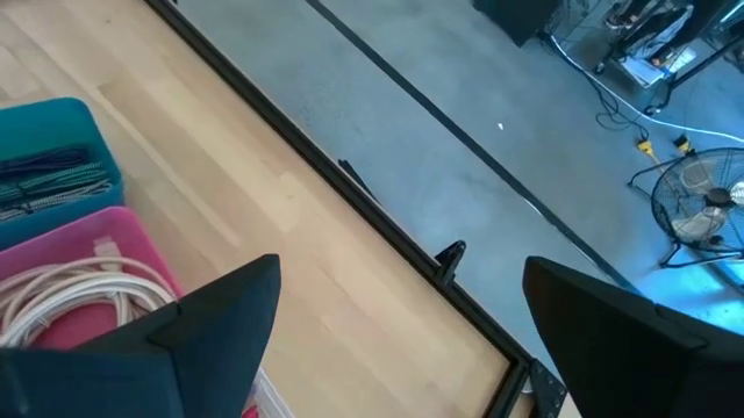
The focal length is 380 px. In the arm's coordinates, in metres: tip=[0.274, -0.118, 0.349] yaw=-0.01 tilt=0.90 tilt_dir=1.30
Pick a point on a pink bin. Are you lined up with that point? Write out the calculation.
Pink bin: pixel (65, 245)
Going straight down, the gripper lands at: (275, 374)
Gap right in the picture ≈ -0.218 m
Gap up in the picture ≈ 0.104 m
Picture right, in the arm's axes = (cos(yaw), sin(yaw)) = (cos(-0.01), sin(-0.01)) = (1.000, -0.010)
Picture up, in the arm's axes = (-sin(yaw), cos(yaw)) = (0.010, 1.000)
Move = gap right × picture right + gap up × picture up = -0.218 × (1.000, -0.010) + 0.104 × (0.010, 1.000) = (-0.217, 0.106) m
Target = tip + move = (0.274, -0.118) + (-0.217, 0.106) = (0.057, -0.012) m
Length of the move = √((-0.217)² + 0.106²) = 0.242 m
Lined up (within 0.02 m)? 0.242 ≥ 0.02, so no
